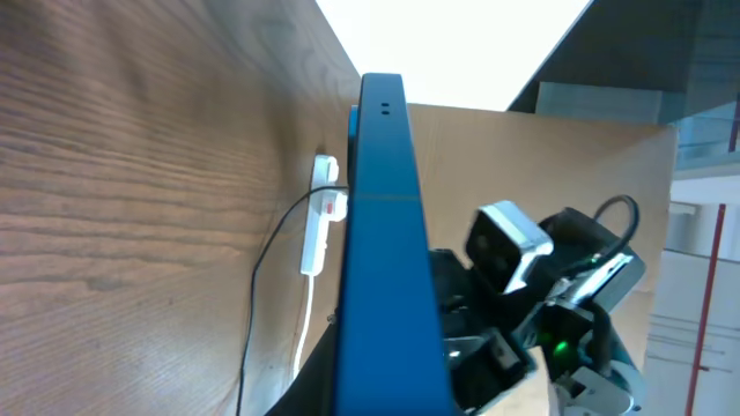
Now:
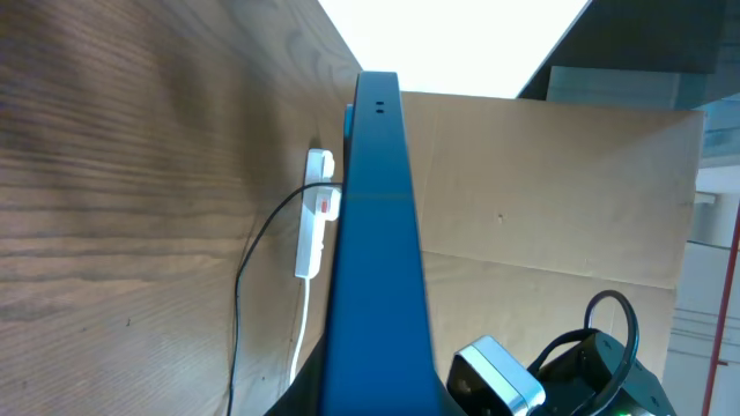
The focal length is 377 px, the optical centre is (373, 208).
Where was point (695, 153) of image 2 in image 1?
[669, 165]
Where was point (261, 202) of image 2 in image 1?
[276, 202]
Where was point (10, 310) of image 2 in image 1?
[93, 280]
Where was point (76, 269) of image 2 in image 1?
[137, 251]
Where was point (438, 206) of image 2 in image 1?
[432, 211]
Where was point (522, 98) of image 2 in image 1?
[512, 111]
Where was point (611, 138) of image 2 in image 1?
[593, 149]
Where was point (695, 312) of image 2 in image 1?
[675, 319]
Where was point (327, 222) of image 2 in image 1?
[332, 223]
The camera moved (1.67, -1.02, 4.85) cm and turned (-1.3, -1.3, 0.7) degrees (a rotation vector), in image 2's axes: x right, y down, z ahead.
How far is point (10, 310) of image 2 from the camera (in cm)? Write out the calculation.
In image 1: (93, 280)
Lens distortion: small
Without the rotation = (93, 280) rotated by (1.3, 1.3, -0.7) degrees = (108, 273)
Shift in x = 108 − 10 = 98 px
Pixels from centre = 108 − 373 = -265 px
Depth = (focal length × move right − pixels from centre × move ahead) / shift = (377 × 1.67 − (-265) × 4.85) / 98 = (629.59 − (-1285.25)) / 98 = 1914.84 / 98 = 19.5 cm
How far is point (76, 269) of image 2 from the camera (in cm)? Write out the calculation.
In image 1: (137, 251)
Lens distortion: small
Without the rotation = (137, 251) rotated by (1.3, 1.3, -0.7) degrees = (150, 245)
Shift in x = 150 − 76 = 74 px
Pixels from centre = 150 − 373 = -223 px
Depth = (focal length × move right − pixels from centre × move ahead) / shift = (377 × 1.67 − (-223) × 4.85) / 74 = (629.59 − (-1081.55)) / 74 = 1711.14 / 74 = 23.1 cm
